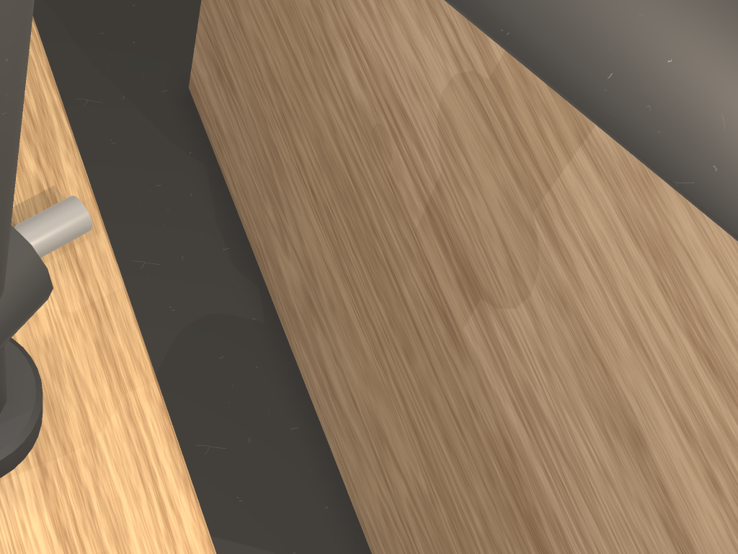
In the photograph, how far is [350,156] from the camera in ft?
4.27

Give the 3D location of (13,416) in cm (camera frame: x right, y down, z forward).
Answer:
(-21.5, 8.4, 81.0)

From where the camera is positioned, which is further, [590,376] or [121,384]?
[590,376]

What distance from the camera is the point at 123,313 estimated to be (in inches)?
35.43

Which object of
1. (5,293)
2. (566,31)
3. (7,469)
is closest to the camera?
(566,31)

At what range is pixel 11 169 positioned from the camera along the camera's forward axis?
584 millimetres

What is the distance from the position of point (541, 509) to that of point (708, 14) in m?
0.80

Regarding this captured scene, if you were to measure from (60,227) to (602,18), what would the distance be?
0.63 m

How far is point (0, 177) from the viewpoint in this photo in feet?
1.88

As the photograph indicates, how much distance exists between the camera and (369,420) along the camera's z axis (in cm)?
142.2

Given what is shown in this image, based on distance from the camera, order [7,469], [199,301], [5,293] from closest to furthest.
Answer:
[5,293]
[7,469]
[199,301]

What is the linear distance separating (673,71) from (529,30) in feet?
0.12

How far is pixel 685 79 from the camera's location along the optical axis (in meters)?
0.33

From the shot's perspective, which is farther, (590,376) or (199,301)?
(199,301)

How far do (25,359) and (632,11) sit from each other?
1.926 ft

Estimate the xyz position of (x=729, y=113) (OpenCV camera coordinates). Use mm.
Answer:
(90, -41, 334)

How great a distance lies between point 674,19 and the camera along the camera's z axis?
12.85 inches

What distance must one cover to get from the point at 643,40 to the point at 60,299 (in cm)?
63.4

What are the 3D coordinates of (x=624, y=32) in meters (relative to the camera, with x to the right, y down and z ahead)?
(0.063, -0.060, 0.328)

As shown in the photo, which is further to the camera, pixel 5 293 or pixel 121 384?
pixel 121 384

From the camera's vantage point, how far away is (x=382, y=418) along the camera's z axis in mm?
1383

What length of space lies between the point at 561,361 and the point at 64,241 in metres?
0.37

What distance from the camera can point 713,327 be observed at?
0.81 m
